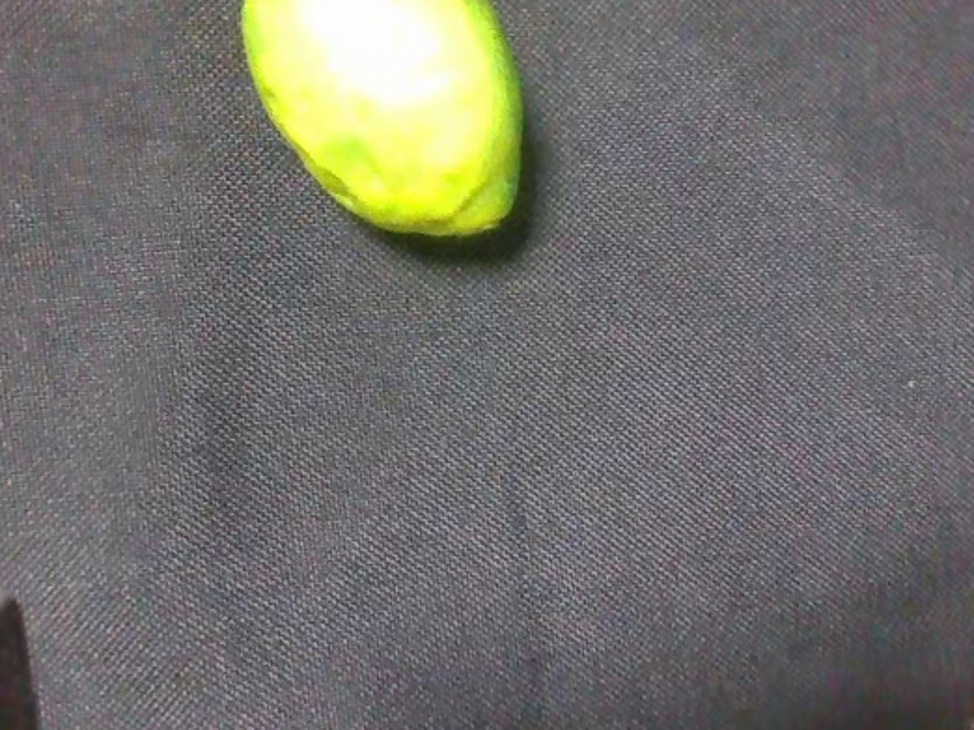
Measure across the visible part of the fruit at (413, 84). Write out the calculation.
Actual span ≈ 6.5 cm
Opposite edges: (254, 84), (519, 84)
Span in pixels = 519 - 254 = 265 px
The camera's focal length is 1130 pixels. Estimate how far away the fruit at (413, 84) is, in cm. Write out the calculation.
Distance = focal length × actual span / span in pixels = 1130 × 6.5 / 265 = 27.7 cm
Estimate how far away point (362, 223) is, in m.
0.324
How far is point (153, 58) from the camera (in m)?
0.316
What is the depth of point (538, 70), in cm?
33.0
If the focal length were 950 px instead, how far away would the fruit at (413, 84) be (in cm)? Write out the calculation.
Distance = focal length × actual span / span in pixels = 950 × 6.5 / 265 = 23.3 cm
